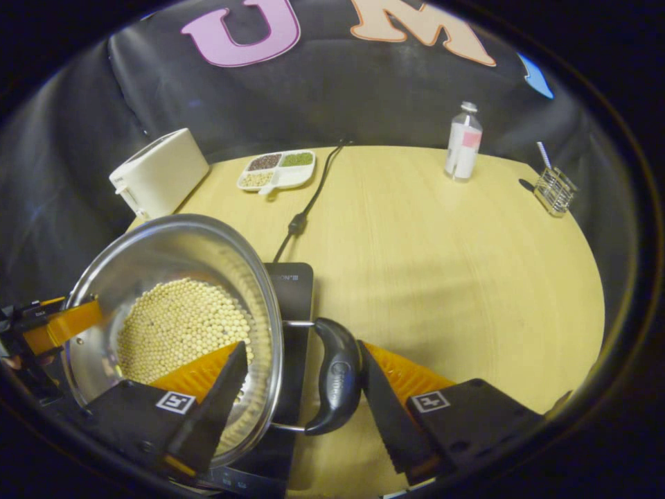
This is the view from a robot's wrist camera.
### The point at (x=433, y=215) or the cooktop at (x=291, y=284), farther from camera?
The point at (x=433, y=215)

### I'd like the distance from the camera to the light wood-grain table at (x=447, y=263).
27 cm

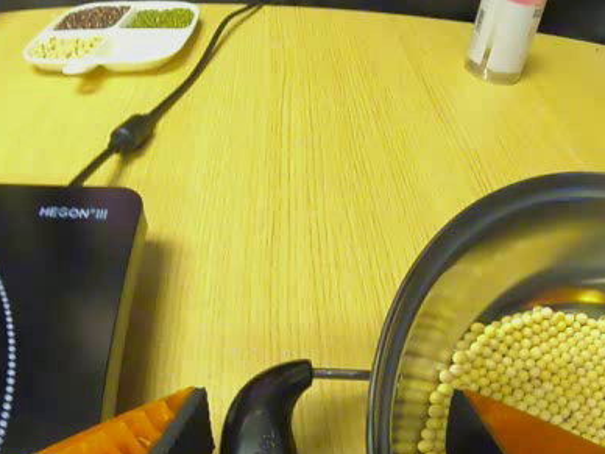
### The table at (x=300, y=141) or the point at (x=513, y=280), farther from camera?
The table at (x=300, y=141)

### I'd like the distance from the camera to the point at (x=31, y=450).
13 cm

